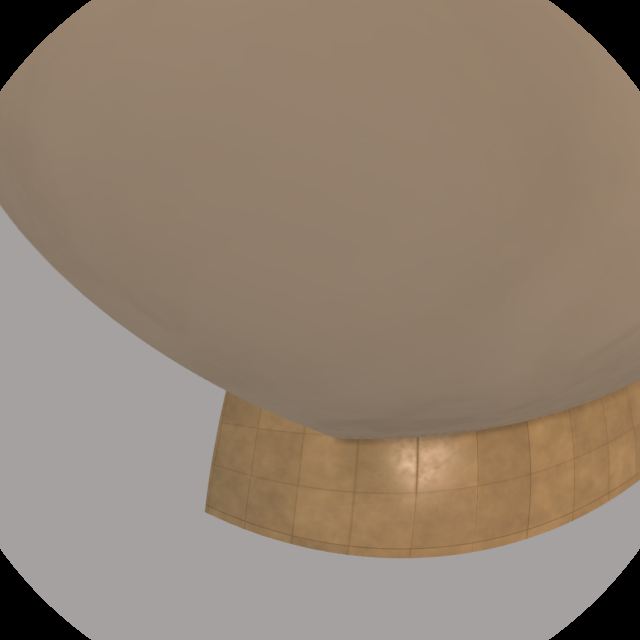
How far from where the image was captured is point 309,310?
0.20 m

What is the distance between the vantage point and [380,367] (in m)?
0.29

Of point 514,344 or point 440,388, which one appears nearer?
point 514,344

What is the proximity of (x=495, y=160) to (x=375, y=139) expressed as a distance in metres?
0.06

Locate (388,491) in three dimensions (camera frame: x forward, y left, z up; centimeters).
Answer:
(97.0, -35.5, -88.8)

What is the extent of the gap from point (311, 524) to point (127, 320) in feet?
4.45

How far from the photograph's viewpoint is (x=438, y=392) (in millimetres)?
374

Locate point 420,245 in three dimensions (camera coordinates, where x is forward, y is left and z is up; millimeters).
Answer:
(131, -61, 45)

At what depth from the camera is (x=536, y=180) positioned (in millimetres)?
74

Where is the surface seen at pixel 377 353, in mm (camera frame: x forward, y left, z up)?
(258, -64, -37)

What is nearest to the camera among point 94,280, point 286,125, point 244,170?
point 286,125

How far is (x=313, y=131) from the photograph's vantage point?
0.271ft

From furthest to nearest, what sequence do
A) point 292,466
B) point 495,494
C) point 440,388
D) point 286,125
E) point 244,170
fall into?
point 292,466, point 495,494, point 440,388, point 244,170, point 286,125

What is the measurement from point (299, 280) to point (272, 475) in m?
1.45

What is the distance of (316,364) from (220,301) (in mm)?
150

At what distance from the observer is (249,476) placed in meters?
1.24

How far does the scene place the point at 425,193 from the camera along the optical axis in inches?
4.02

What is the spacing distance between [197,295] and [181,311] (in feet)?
0.15

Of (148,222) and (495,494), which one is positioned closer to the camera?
(148,222)

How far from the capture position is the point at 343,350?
259 mm

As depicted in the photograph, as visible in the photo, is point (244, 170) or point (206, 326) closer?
point (244, 170)

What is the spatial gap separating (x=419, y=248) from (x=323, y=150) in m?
0.08

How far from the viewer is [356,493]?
3.331 ft
